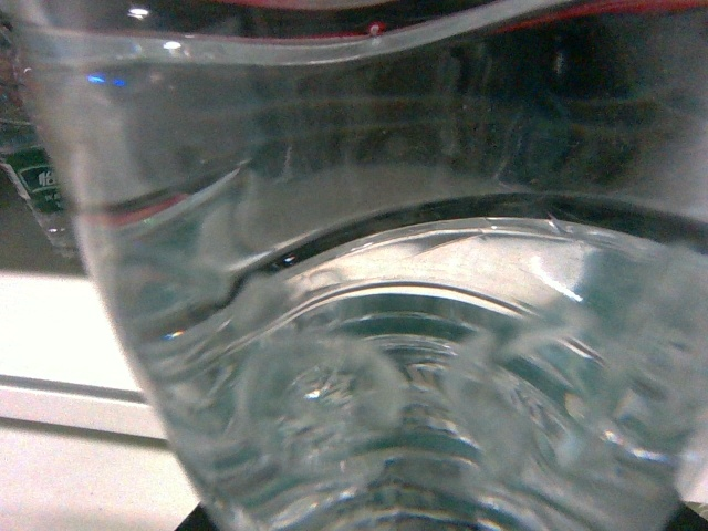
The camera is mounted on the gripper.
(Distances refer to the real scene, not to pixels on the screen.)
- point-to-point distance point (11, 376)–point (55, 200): 13.8 cm
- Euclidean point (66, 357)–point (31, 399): 3.5 cm
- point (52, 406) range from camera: 31.4 cm
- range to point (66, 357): 33.6 cm
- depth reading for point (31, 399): 31.5 cm
